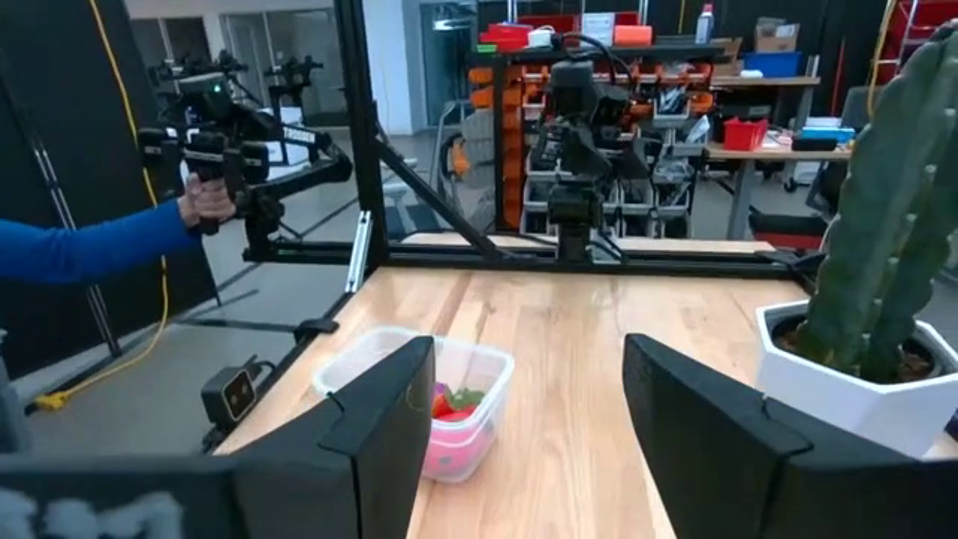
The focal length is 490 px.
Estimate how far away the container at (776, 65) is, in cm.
392.9
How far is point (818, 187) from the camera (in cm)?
272.7
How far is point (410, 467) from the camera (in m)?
0.09
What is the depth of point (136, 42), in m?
2.12
